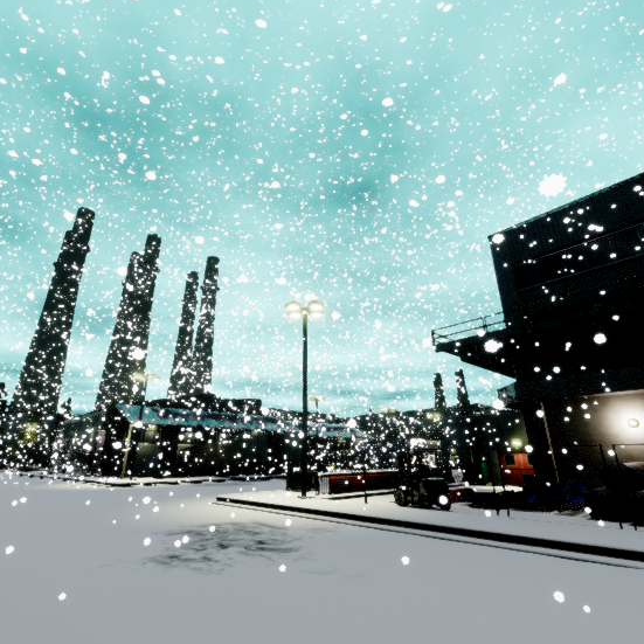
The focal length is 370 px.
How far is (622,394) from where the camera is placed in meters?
17.5

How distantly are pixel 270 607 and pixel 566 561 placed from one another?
642 centimetres

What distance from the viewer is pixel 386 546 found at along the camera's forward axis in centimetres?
945

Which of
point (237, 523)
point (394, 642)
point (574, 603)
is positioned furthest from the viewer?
point (237, 523)

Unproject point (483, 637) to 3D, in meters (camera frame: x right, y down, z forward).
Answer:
(1.96, 3.85, 4.64)

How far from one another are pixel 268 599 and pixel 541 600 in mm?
4222

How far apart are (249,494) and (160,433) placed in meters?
31.5

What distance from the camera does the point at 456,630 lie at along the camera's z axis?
4824 mm

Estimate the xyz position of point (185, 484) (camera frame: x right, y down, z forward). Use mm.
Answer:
(-12089, 14386, 33090)

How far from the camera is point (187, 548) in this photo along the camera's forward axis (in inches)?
366

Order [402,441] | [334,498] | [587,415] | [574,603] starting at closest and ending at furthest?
[574,603], [587,415], [334,498], [402,441]

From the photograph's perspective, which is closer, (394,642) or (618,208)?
(394,642)

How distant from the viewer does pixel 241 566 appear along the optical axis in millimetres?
7752

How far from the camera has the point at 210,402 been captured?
172ft

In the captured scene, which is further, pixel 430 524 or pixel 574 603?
pixel 430 524

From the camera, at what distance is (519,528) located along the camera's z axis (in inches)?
401

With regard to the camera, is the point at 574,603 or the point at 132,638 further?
the point at 574,603

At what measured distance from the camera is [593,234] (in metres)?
19.8

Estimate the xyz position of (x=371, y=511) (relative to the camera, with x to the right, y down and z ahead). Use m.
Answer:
(1.77, 6.87, 13.67)

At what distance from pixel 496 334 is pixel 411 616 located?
16080mm

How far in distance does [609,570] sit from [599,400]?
13.2 m

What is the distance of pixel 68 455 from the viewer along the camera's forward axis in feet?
180

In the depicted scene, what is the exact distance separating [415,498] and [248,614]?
11542 millimetres
